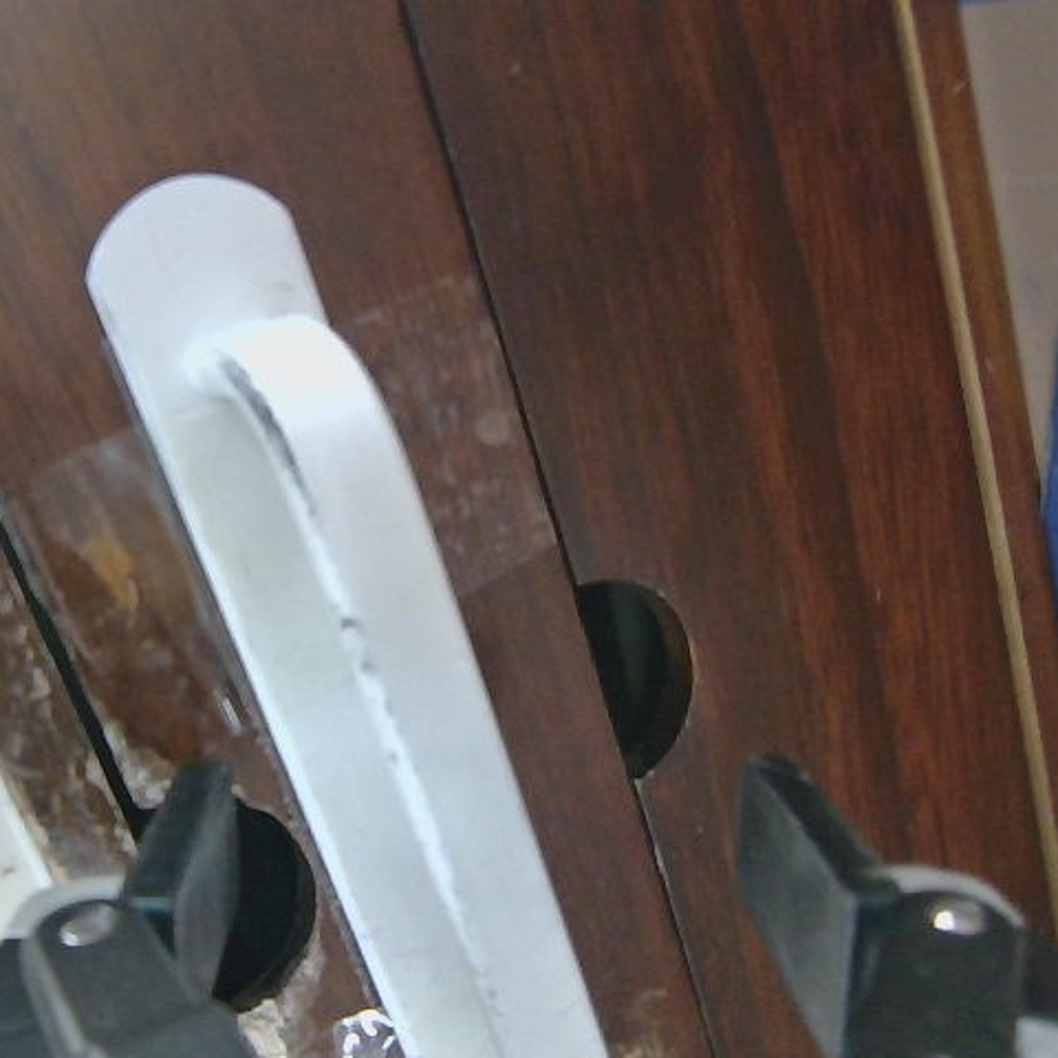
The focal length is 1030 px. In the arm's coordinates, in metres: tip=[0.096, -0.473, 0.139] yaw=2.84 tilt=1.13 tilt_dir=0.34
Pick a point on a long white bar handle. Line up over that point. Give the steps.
Long white bar handle: at (267, 419)
Where the gripper would land: (484, 775)
Offset right in the image ≈ -0.020 m
Offset up in the image ≈ 0.065 m
Image right, in the arm's axes = (cos(yaw), sin(yaw)) = (cos(2.84), sin(2.84)) = (-0.955, 0.297)
Image up, in the arm's axes = (-sin(yaw), cos(yaw)) = (-0.297, -0.955)
Move = offset right × image right + offset up × image up = -0.020 × (-0.955, 0.297) + 0.065 × (-0.297, -0.955) = (0.000, -0.068) m
Goal = tip + move = (0.096, -0.473) + (0.000, -0.068) = (0.096, -0.541) m
Length of the move = √(0.000² + (-0.068)²) = 0.068 m
Already lined up (within 0.02 m)? 0.068 ≥ 0.02, so no
